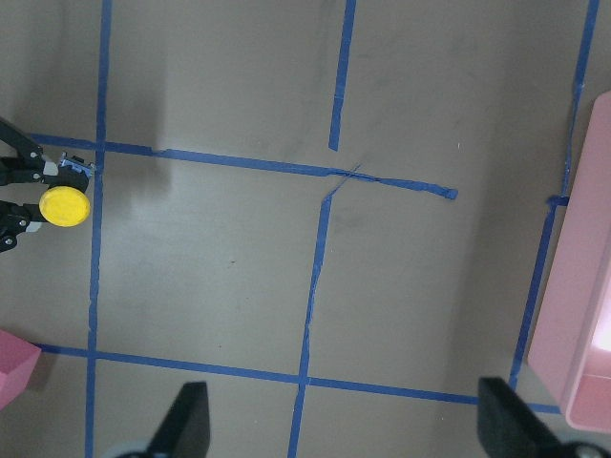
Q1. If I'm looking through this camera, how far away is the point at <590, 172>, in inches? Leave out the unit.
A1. 17.1

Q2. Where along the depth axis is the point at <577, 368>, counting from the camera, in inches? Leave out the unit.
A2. 15.6

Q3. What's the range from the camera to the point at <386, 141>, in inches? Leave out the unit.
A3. 18.1

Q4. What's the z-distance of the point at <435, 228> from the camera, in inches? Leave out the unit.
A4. 18.8

